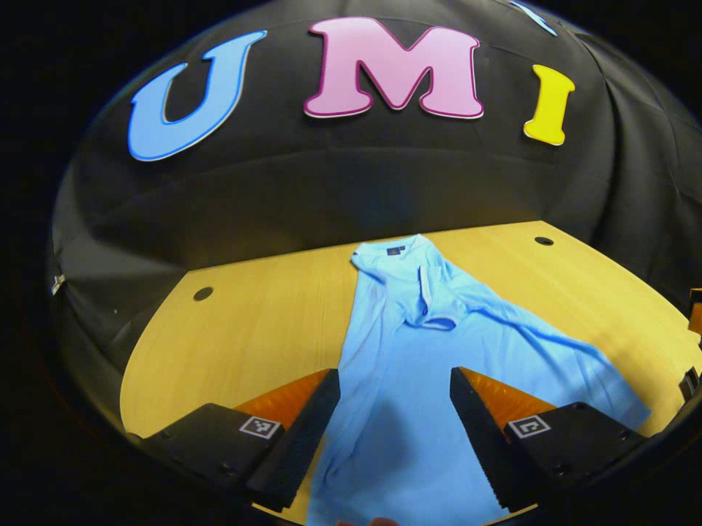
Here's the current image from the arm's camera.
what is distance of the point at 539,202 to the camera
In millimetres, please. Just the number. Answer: 475
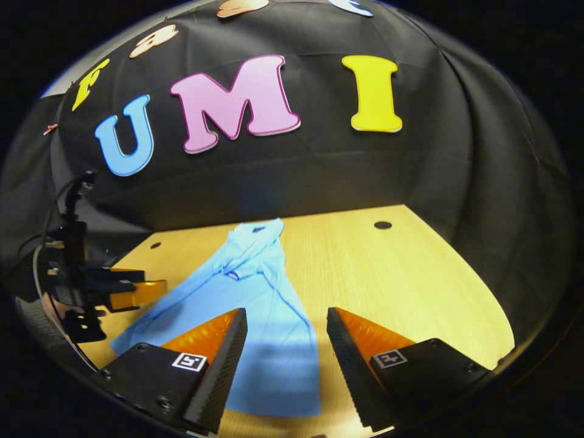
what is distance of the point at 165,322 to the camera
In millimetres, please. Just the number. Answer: 266
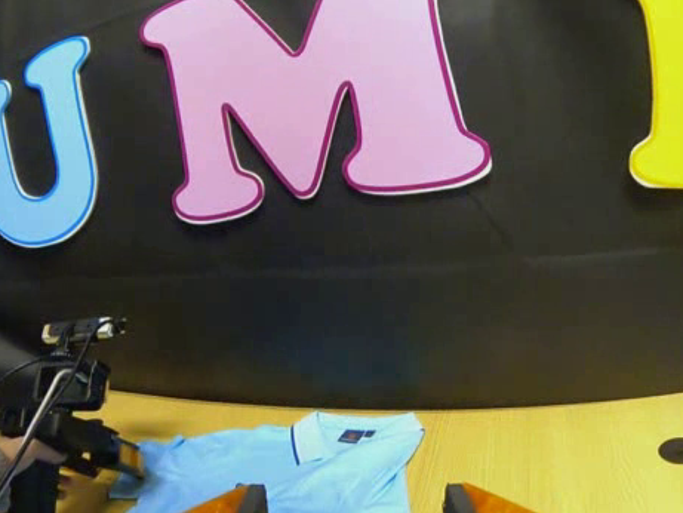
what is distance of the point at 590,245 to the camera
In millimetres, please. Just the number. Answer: 442
